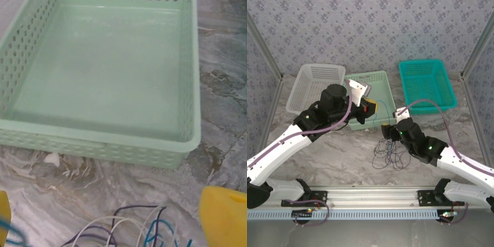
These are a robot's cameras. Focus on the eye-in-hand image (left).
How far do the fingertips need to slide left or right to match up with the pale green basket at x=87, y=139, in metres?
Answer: 0.014 m to the left.
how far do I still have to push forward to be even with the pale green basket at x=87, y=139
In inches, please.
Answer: Around 5.7 in.
